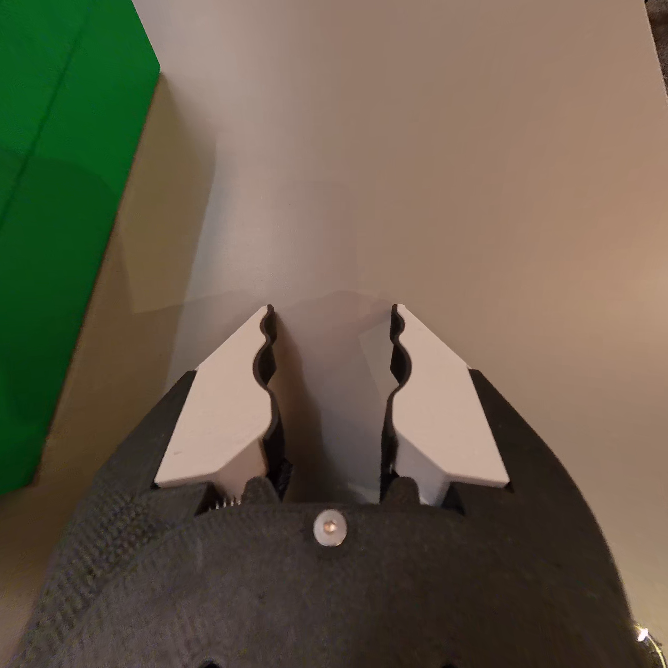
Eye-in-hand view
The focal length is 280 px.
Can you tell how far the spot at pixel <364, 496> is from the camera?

around 13.3 centimetres

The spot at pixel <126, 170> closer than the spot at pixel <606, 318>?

no

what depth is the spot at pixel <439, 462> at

around 6.4 centimetres

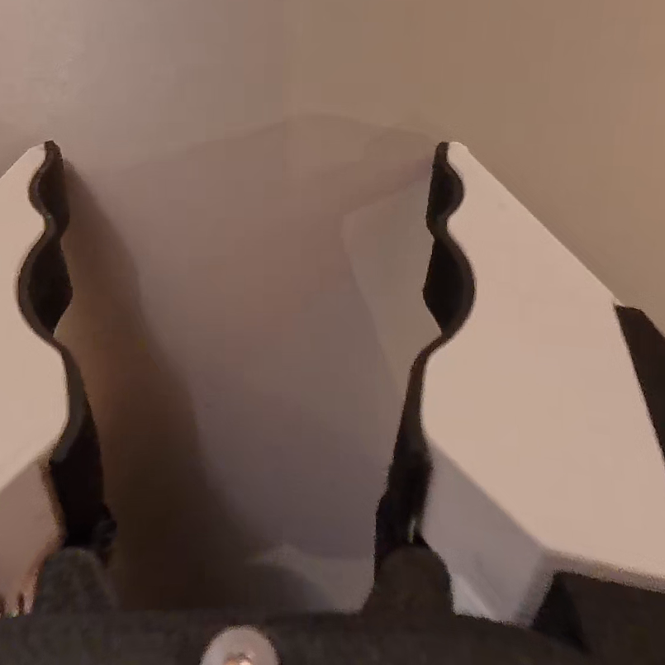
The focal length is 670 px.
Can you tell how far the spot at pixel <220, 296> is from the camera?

around 14.4 centimetres

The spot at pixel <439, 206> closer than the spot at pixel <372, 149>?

yes

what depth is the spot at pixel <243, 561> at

around 14.3 centimetres

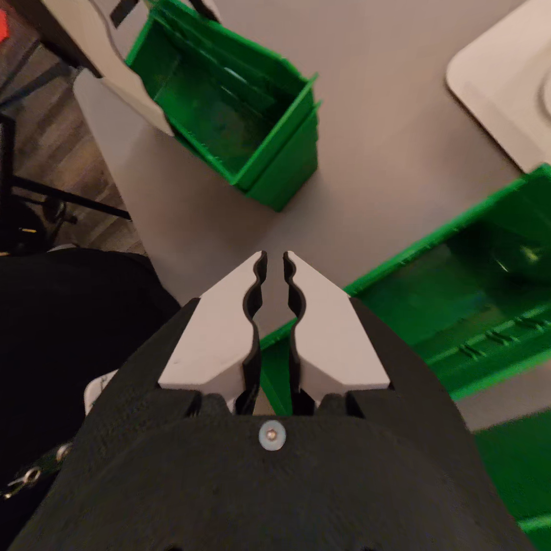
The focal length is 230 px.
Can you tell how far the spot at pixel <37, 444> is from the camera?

around 18.0 centimetres

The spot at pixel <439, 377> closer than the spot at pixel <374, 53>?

yes

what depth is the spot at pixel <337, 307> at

around 9.0 centimetres

